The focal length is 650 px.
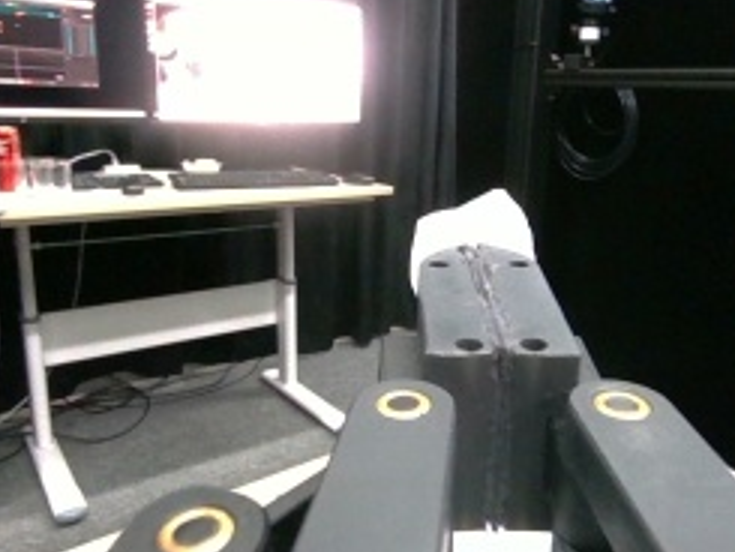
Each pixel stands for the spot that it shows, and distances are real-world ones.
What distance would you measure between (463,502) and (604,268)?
5.199 feet

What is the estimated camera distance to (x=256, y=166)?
6.896ft

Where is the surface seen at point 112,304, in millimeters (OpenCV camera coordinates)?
(-687, 77, 1812)

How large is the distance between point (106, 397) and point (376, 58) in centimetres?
144.1

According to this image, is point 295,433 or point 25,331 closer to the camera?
point 25,331

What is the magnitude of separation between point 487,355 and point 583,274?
162.5 cm

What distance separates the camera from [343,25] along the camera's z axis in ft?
6.227

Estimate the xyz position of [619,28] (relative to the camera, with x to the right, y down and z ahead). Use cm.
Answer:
(57.8, -56.6, 144.2)

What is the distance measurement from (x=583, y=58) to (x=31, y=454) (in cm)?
170.7

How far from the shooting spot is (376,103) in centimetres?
233.9

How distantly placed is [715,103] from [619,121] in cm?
23.3

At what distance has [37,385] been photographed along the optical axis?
1.700 m

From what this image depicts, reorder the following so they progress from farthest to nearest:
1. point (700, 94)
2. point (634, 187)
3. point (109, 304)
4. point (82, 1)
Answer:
1. point (109, 304)
2. point (82, 1)
3. point (634, 187)
4. point (700, 94)

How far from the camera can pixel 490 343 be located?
0.083 meters

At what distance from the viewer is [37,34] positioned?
5.069 feet

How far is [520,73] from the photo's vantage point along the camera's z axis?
1524mm

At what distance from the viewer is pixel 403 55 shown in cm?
236.3

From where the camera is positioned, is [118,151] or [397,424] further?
[118,151]

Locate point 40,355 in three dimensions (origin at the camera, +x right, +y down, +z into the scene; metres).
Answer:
(-0.819, 0.200, 1.692)

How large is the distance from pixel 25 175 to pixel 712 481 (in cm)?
149.7

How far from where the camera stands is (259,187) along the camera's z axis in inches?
63.61

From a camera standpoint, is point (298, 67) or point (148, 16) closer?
point (148, 16)

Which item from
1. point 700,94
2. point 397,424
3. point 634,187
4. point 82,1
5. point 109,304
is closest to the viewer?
point 397,424
